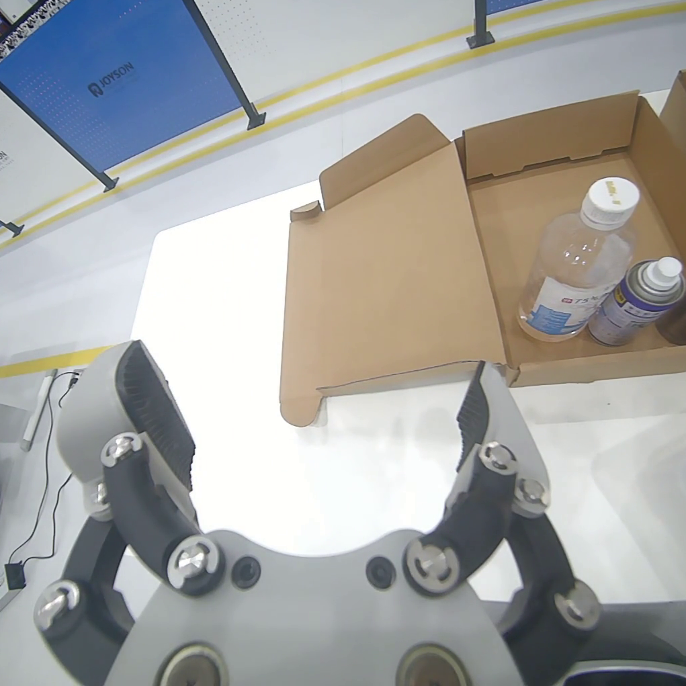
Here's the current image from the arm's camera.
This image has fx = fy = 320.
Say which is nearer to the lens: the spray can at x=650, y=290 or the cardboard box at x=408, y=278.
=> the spray can
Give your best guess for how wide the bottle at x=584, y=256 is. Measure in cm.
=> 6.2 cm
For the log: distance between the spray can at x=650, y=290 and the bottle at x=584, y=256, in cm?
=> 7.2 cm
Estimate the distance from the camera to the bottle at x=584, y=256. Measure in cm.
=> 22.7 cm
